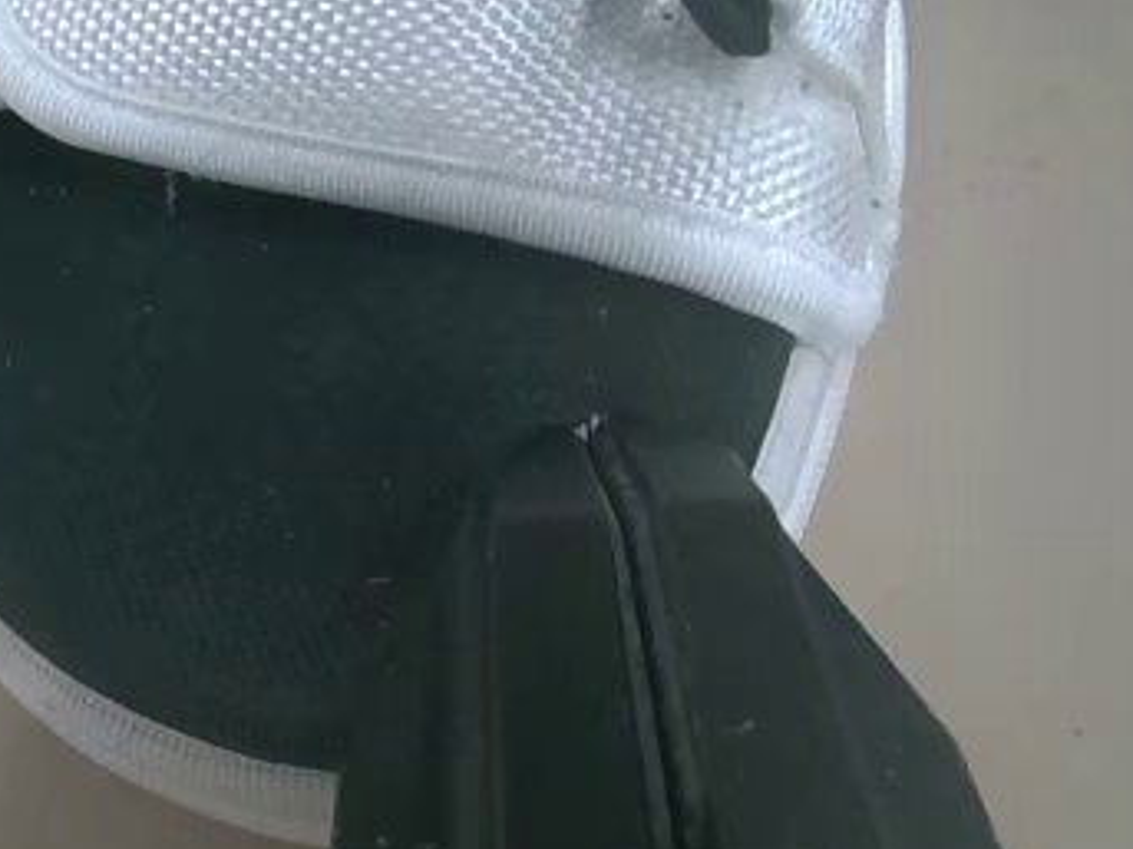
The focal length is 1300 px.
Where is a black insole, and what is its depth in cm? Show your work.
Position in the image: (196, 417)
Edge pixels: (220, 744), (355, 209)
Size in pixels = sqrt((355 - 220)^2 + (744 - 209)^2) = 552 px
True size ≈ 4.2 cm
Distance from the camera = focal length * true size / size in pixels = 1300 * 4.2 / 552 = 9.9 cm
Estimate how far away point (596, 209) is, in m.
0.09
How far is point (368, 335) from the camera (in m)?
0.10
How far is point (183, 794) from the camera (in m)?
0.10
